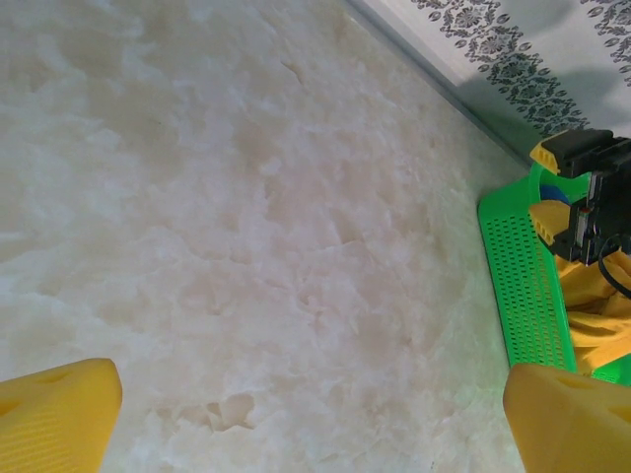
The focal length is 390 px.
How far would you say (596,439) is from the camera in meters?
0.066

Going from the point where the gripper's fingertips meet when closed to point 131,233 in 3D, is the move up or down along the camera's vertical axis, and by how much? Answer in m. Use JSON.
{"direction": "up", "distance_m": 0.039}

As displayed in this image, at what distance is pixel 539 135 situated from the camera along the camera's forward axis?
26.25 inches

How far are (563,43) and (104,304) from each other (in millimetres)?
593

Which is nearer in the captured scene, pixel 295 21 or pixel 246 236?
pixel 246 236

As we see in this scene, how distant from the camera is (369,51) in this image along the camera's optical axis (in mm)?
453

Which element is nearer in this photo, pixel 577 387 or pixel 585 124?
pixel 577 387

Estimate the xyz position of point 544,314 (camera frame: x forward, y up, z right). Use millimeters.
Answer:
(497, -97, 305)

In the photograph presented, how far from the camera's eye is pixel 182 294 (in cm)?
28.3

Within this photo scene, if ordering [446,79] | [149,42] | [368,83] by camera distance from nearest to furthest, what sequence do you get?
[149,42] → [368,83] → [446,79]

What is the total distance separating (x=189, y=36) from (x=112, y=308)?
0.721ft

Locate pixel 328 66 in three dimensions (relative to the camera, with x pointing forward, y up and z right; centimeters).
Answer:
(40.7, 18.3, 2.1)

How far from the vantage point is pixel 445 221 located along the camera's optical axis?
508 mm

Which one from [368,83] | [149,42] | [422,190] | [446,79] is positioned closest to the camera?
[149,42]

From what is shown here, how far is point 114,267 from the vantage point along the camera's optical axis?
10.10 inches

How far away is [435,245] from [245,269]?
0.270m

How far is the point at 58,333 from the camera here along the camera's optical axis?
0.763 ft

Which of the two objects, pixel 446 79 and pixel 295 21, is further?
pixel 446 79

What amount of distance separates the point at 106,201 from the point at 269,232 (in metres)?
0.129

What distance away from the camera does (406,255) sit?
1.475 ft

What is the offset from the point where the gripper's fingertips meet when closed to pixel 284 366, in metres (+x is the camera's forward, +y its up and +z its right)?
(0.234, -0.073, -0.022)

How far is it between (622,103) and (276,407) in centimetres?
64.8

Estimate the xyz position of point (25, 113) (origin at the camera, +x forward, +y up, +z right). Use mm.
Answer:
(235, 77, -174)

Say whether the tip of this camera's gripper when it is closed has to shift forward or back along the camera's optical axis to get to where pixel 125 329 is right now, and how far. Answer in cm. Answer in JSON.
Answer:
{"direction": "forward", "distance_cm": 16.2}

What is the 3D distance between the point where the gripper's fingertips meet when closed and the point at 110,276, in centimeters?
20.8

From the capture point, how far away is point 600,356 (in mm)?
517

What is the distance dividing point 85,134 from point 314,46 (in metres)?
0.246
